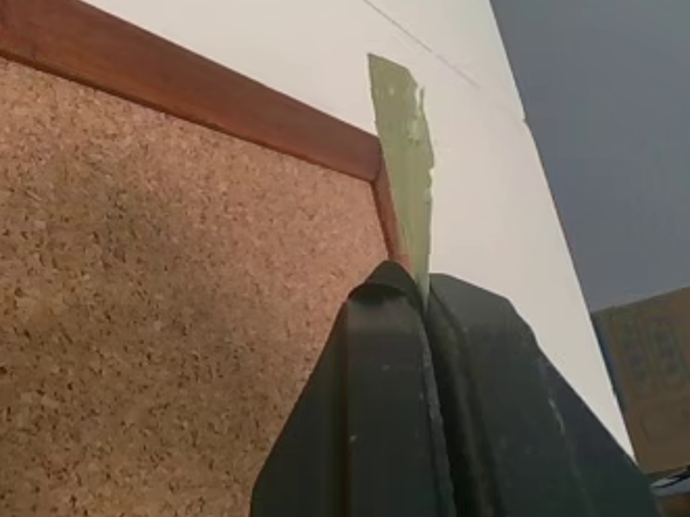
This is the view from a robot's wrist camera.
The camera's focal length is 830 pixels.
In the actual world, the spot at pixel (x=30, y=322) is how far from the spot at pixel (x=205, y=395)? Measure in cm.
4.2 centimetres
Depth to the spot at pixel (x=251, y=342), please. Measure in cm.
17.9 centimetres
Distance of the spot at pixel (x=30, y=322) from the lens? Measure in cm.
12.7 centimetres
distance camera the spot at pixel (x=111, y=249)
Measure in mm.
148 millimetres
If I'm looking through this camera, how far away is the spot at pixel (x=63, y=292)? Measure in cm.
13.5 centimetres
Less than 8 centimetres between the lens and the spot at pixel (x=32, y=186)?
No
